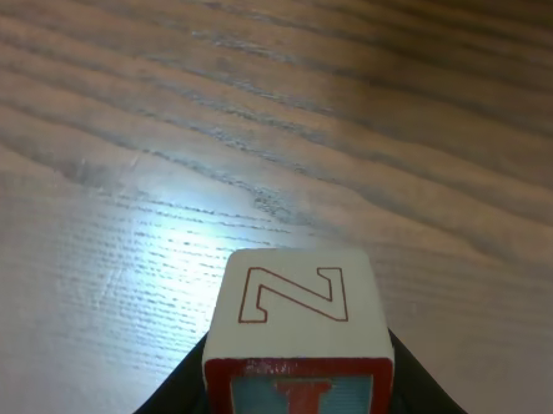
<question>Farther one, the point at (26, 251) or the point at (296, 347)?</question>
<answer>The point at (26, 251) is more distant.</answer>
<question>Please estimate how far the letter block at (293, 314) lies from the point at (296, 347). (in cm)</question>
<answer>Around 0.7 centimetres, point to point.</answer>
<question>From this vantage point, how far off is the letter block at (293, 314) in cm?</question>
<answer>I'd estimate 7.1 centimetres.</answer>
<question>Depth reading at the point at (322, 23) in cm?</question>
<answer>That's 14.5 centimetres.</answer>
